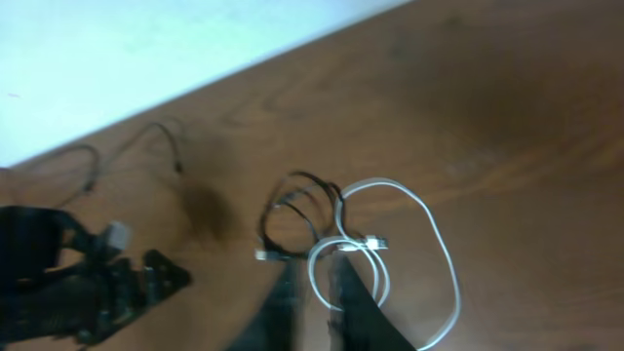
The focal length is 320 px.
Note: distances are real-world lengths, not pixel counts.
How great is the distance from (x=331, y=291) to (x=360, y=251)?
0.07 metres

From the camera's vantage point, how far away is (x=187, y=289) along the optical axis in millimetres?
533

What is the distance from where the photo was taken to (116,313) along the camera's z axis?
35.3 centimetres

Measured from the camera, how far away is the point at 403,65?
0.51m

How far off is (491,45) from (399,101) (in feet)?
0.51

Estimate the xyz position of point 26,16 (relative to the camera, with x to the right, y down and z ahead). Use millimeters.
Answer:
(-425, -237, 473)

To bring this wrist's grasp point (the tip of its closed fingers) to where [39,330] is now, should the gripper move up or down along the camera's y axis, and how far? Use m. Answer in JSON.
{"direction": "down", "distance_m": 0.114}

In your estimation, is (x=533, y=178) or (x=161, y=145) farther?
(x=161, y=145)

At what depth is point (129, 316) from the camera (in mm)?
360

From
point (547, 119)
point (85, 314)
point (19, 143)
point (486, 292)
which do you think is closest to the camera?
point (85, 314)

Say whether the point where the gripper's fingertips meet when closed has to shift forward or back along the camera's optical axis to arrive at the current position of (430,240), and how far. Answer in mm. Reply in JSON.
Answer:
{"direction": "forward", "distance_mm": 324}

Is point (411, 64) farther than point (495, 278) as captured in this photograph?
Yes

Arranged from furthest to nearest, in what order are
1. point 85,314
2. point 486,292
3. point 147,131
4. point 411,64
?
point 147,131, point 411,64, point 486,292, point 85,314

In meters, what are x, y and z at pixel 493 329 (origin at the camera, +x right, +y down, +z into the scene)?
(0.216, 0.182, 0.367)

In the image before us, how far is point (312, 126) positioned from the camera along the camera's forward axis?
53.7 cm

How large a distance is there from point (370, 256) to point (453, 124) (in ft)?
0.73

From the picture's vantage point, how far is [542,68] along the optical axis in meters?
0.43

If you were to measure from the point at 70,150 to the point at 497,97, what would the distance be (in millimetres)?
913

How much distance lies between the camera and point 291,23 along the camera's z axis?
551mm

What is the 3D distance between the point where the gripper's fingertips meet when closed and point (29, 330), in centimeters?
34.4

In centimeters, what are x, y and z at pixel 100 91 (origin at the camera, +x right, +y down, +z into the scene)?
(-42.1, -16.7, 63.5)

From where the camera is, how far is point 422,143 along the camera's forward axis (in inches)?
18.14

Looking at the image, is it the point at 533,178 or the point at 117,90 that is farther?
the point at 117,90

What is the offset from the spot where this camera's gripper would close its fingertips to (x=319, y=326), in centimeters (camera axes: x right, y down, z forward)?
(1.4, 17.7, 34.4)

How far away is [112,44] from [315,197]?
432 mm

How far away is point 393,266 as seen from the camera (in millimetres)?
427

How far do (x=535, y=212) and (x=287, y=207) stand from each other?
1.108ft
